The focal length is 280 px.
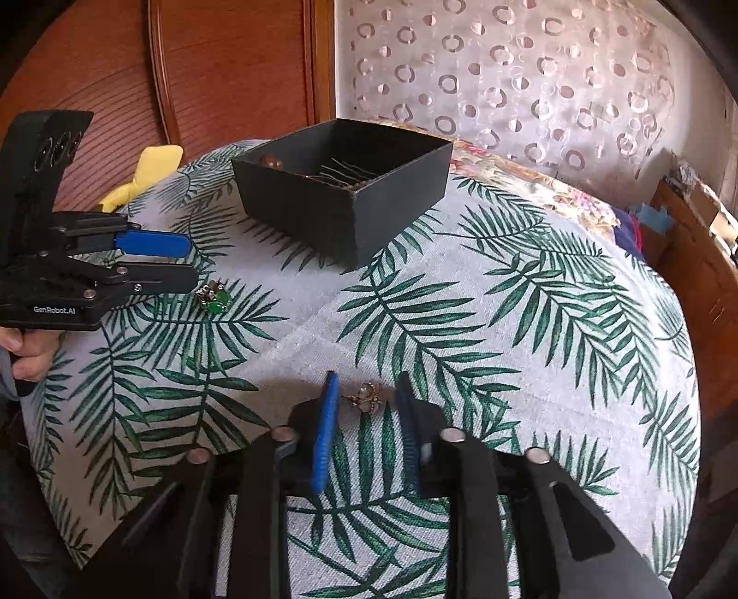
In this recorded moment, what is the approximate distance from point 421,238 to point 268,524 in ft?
0.63

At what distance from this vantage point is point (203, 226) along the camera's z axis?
220 mm

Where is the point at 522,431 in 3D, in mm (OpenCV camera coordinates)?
(74, 58, 112)

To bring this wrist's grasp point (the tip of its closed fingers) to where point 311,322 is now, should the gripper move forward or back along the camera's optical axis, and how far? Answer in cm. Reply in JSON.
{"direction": "forward", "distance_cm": 2.4}

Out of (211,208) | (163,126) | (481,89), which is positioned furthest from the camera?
(481,89)

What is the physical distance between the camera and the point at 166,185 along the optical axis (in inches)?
11.74

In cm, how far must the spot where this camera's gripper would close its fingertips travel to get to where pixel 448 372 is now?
3.9

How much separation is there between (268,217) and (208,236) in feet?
0.20

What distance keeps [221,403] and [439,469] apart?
0.348 ft

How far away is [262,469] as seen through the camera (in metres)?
0.06

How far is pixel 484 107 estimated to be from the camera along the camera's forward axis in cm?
139.6

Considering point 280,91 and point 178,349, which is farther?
point 280,91

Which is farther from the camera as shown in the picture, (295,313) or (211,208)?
(211,208)

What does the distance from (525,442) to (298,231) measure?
18.6 cm

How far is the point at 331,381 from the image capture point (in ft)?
0.37

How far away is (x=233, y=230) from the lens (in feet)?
0.69

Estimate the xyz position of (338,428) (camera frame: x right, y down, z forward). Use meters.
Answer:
(-0.013, 0.052, 0.117)

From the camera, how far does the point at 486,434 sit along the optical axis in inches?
4.44

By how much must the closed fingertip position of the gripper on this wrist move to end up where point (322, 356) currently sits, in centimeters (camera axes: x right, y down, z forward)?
(-2.3, -1.4, 1.1)

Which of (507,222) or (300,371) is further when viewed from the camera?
(507,222)

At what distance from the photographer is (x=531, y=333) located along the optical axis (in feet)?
0.48

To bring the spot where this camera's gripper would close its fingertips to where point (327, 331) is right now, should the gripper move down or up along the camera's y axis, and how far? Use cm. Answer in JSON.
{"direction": "up", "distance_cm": 2.5}

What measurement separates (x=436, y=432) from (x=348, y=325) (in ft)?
0.27

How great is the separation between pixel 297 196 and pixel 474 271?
0.12 meters

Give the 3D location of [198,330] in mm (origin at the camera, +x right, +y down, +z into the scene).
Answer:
(-101, 12, 149)

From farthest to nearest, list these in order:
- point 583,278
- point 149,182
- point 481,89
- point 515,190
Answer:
point 481,89 → point 515,190 → point 149,182 → point 583,278

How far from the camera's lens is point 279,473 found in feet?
0.21
